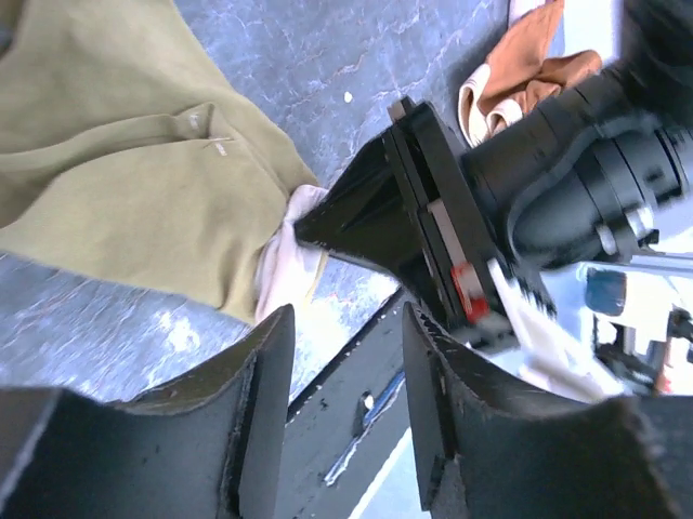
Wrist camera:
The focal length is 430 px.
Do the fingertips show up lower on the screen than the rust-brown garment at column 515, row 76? Yes
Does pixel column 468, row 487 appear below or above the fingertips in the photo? Below
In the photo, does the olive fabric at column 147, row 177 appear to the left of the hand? Yes
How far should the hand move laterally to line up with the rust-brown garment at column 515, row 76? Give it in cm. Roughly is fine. 17 centimeters right
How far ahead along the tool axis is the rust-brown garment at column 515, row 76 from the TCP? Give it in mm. 332 millimeters
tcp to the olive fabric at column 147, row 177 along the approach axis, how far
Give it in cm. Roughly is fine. 6 centimeters
